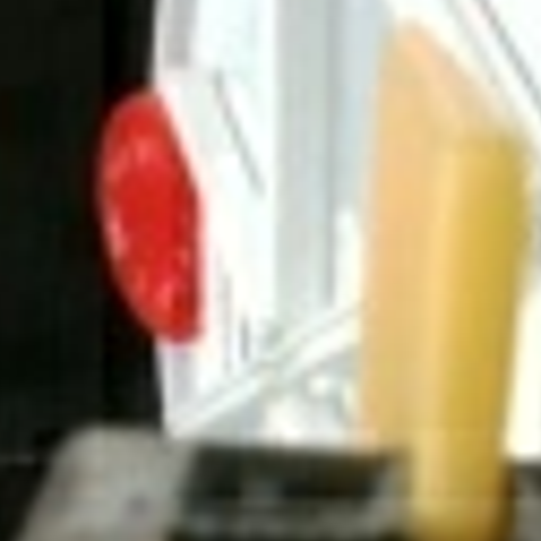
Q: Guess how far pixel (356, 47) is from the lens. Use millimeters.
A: 229
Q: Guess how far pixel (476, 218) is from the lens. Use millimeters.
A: 61
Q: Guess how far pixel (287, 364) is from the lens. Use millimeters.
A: 239
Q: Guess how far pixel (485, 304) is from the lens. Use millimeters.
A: 61
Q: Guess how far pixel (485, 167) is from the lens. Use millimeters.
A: 60
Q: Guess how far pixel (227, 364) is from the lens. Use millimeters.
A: 331
